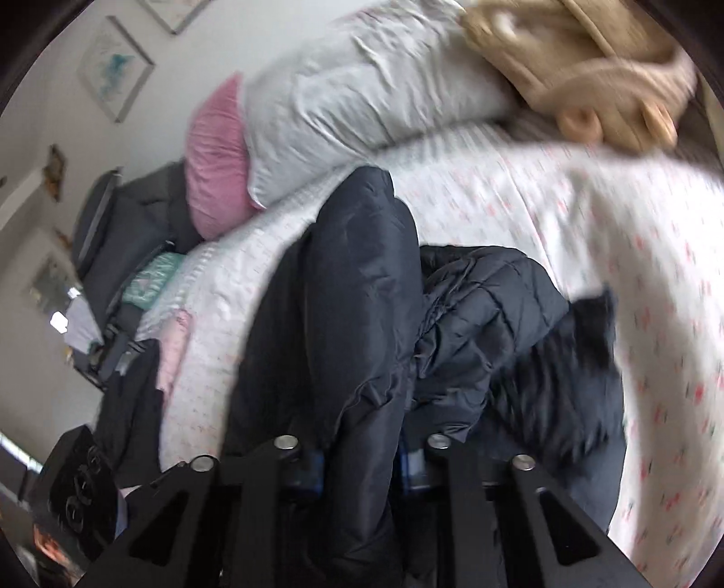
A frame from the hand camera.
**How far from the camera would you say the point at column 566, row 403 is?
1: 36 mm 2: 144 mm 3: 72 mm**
2

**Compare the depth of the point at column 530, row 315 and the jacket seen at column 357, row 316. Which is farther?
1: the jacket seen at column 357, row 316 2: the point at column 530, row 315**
2

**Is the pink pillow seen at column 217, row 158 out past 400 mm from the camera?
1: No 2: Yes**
2

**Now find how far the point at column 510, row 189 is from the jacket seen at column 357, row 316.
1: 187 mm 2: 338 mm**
2

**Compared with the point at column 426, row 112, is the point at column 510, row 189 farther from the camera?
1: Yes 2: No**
2

